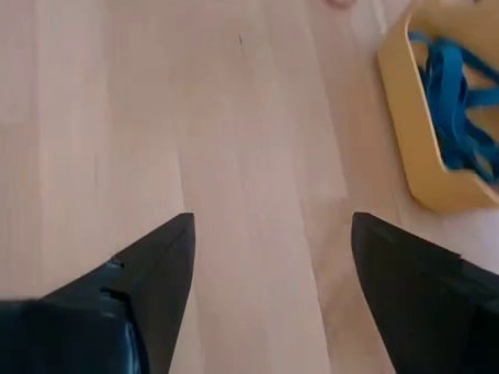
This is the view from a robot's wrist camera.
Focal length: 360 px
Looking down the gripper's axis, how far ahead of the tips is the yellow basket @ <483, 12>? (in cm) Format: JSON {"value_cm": 27.8}
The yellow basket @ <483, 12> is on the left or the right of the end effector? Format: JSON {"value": "right"}
